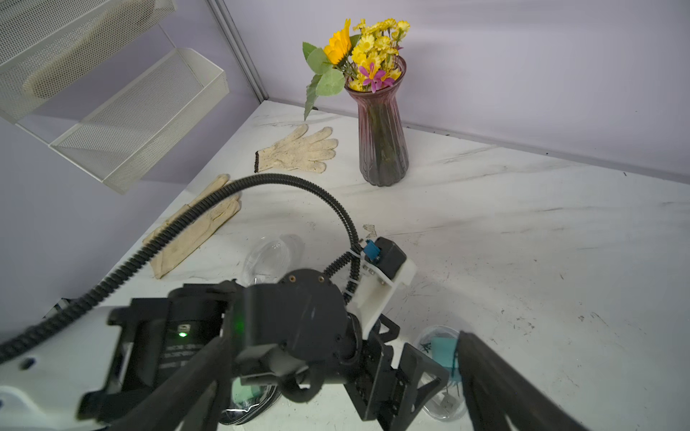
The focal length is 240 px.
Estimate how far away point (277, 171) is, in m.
0.615
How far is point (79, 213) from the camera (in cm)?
53.6
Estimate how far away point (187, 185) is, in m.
0.671
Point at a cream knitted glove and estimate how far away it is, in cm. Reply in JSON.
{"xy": [298, 151], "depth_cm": 62.8}
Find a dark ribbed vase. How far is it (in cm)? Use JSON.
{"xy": [384, 162], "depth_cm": 47.1}
